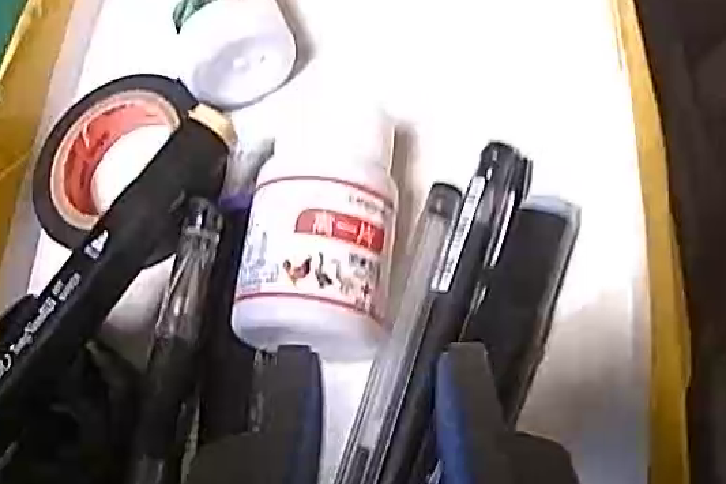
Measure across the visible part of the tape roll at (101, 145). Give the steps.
Actual size ~ 5.8 cm
Edges: (39, 218), (158, 75)
Size in pixels = sqrt((158 - 39)**2 + (218 - 75)**2) = 186 px
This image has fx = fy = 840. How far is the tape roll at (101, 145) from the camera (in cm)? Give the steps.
Depth = focal length * actual size / size in pixels = 840 * 5.8 / 186 = 26.2 cm
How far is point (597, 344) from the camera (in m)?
0.182
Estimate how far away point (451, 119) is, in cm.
22.2
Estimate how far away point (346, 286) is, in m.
0.182
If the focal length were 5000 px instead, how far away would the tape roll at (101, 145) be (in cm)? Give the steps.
Depth = focal length * actual size / size in pixels = 5000 * 5.8 / 186 = 155.9 cm
